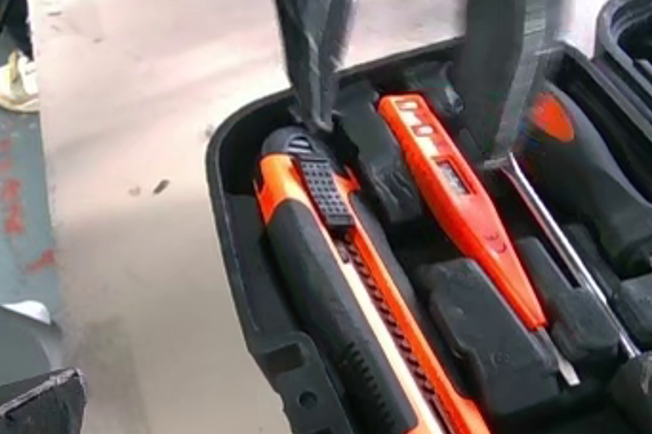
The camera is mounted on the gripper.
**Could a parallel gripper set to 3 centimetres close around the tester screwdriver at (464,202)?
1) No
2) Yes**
2)

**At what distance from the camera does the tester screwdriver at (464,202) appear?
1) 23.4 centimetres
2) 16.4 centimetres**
1)

